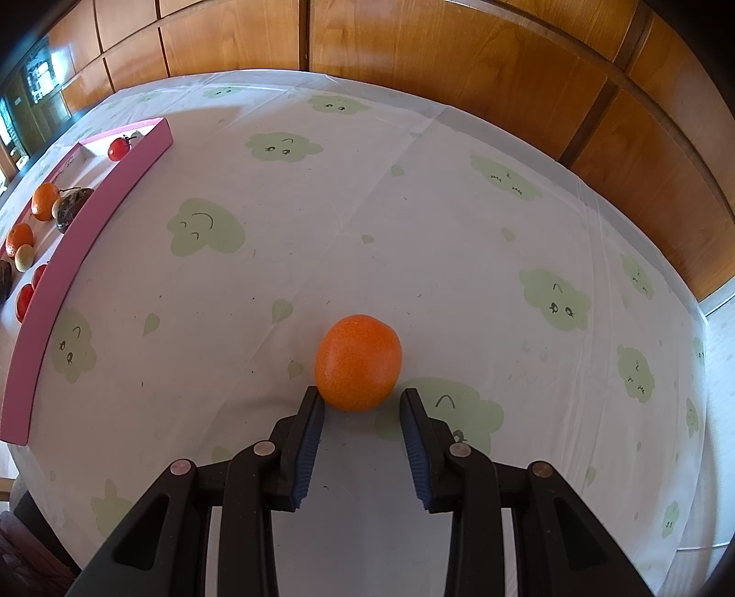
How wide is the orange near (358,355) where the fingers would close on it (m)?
It's about 0.033 metres across.

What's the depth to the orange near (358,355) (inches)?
Looks like 4.1 inches.

